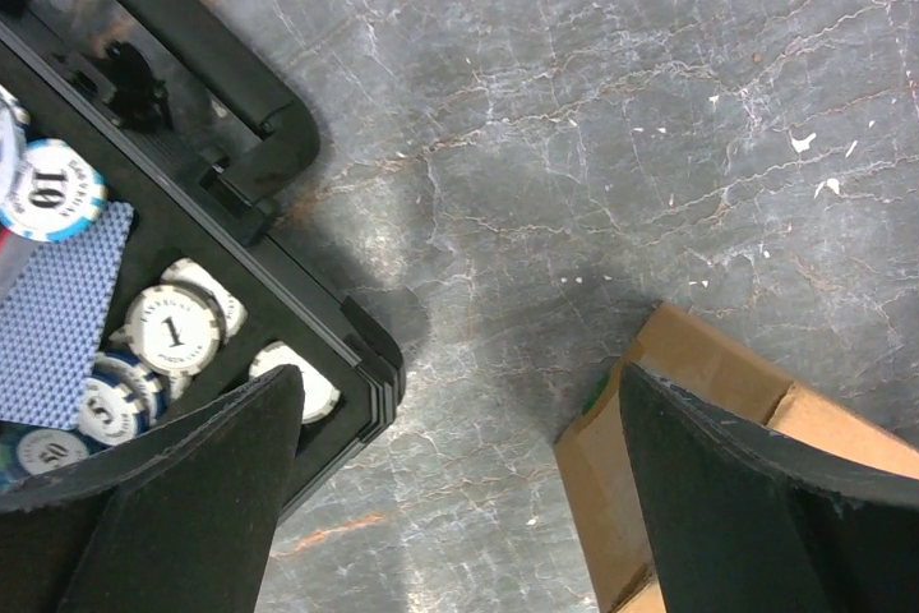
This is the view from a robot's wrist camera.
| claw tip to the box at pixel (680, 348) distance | 4 inches |
